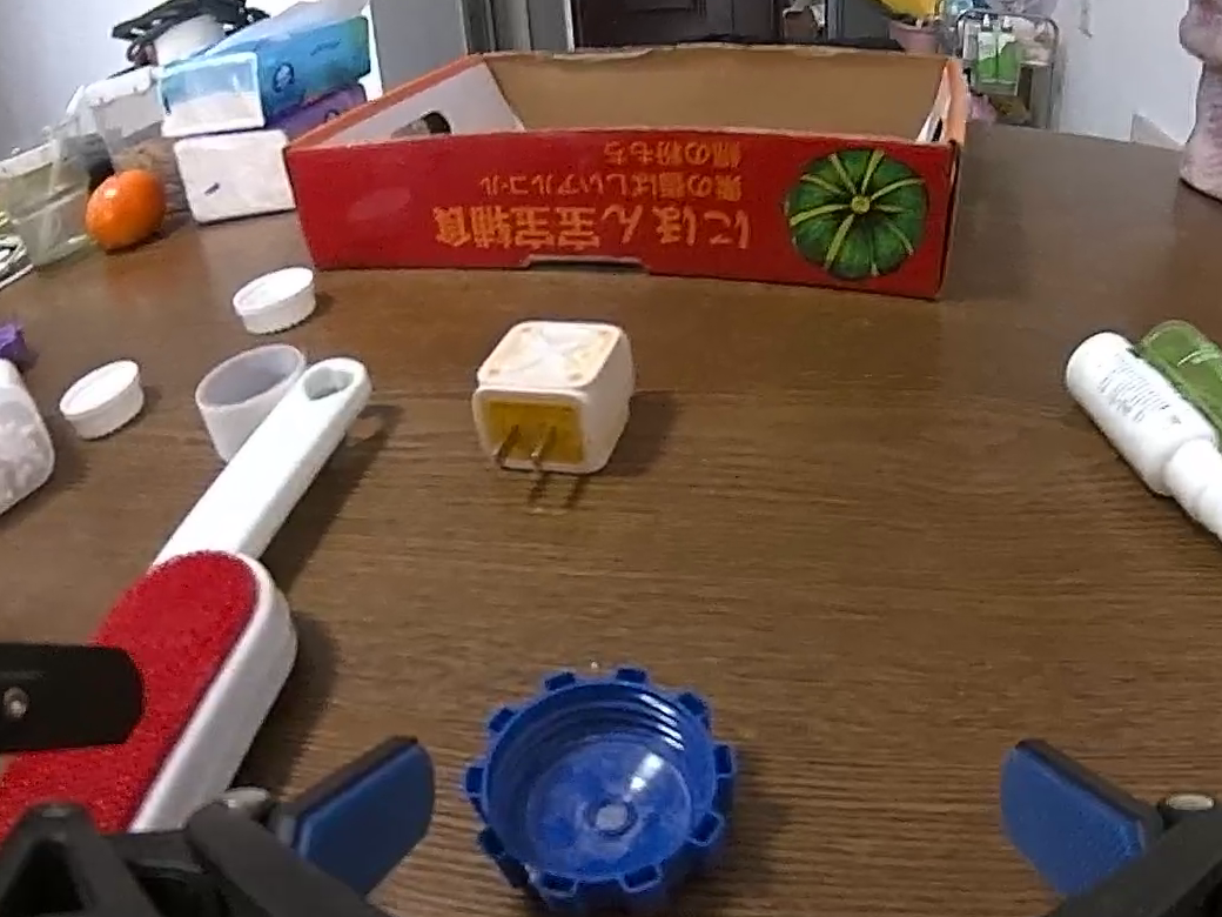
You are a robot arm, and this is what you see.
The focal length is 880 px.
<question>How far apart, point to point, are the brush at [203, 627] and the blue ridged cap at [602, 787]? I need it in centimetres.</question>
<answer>Around 10.9 centimetres.</answer>
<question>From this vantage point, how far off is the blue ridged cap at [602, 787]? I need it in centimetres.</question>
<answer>It's roughly 18.1 centimetres from the lens.</answer>
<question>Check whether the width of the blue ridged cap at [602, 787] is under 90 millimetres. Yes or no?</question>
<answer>yes</answer>
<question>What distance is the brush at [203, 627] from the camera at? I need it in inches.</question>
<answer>The depth is 7.6 inches.</answer>
